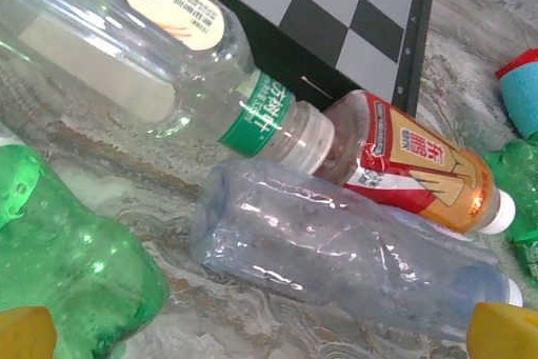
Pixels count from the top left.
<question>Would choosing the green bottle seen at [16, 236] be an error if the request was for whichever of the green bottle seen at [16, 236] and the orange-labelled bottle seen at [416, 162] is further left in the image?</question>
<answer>no</answer>
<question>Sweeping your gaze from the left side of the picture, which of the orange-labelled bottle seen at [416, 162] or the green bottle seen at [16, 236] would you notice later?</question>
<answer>the orange-labelled bottle</answer>
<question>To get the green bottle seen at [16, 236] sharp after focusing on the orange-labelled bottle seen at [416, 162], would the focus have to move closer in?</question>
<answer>yes</answer>
